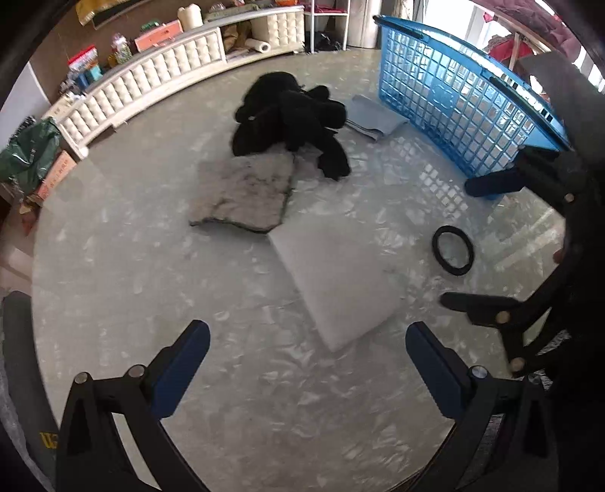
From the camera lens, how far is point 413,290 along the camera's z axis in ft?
0.548

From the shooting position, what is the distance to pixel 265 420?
0.430 ft

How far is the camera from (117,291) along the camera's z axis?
0.540 feet

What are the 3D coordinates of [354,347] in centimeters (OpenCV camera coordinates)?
(3.4, 6.6, 15.2)

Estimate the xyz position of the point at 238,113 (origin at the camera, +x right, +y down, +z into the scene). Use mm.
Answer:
(-76, -159, 219)

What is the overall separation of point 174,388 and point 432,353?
10.0 cm

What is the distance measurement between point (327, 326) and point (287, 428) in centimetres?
8.2

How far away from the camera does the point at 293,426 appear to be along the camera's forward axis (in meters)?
0.130

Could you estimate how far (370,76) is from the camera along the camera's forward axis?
303mm

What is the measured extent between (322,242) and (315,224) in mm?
16

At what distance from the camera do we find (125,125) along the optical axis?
0.269 metres

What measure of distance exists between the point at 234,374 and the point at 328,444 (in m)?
0.086

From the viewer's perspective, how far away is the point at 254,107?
0.676 feet

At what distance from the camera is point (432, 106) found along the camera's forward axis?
0.192 meters

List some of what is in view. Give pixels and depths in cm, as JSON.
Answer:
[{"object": "grey mat", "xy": [244, 195], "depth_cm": 18.9}]

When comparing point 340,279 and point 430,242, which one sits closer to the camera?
point 340,279

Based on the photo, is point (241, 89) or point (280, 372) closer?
point (280, 372)
